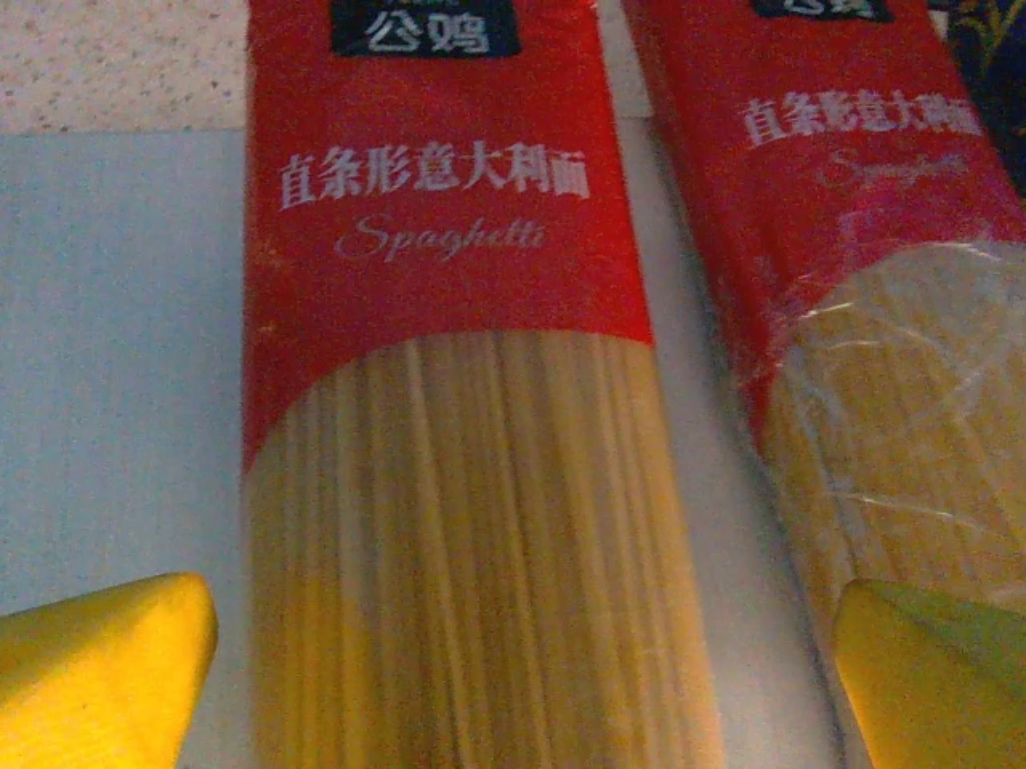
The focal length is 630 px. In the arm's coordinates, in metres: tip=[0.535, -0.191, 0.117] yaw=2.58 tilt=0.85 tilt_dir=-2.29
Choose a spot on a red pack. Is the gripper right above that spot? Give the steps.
Red pack: at (436, 191)
Where the gripper would land: (517, 613)
Gap right in the image ≈ -0.016 m
Gap up in the image ≈ 0.075 m
Image right, in the arm's axes = (cos(yaw), sin(yaw)) = (cos(2.58), sin(2.58)) = (-0.846, 0.533)
Image up, in the arm's axes = (-sin(yaw), cos(yaw)) = (-0.533, -0.846)
Move = gap right × image right + gap up × image up = -0.016 × (-0.846, 0.533) + 0.075 × (-0.533, -0.846) = (-0.026, -0.072) m
Goal = tip + move = (0.535, -0.191) + (-0.026, -0.072) = (0.509, -0.263) m
Distance to move = √((-0.026)² + (-0.072)²) = 0.077 m
Lined up (within 0.02 m)? 0.077 ≥ 0.02, so no
